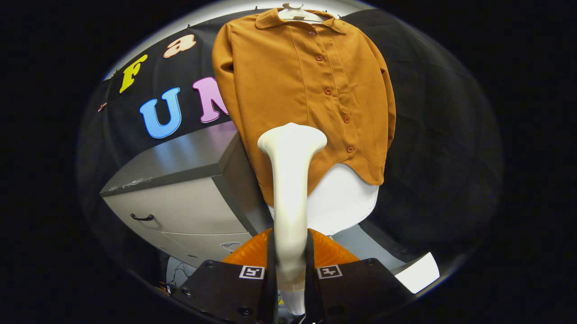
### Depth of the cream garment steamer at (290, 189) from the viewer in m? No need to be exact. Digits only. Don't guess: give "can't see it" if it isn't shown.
0.13

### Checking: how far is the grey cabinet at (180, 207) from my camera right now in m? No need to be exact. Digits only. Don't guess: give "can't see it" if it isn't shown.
0.20

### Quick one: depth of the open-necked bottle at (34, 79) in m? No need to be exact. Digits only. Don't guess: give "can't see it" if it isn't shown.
can't see it

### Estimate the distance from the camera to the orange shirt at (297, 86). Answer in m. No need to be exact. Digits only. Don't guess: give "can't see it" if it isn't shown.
0.25

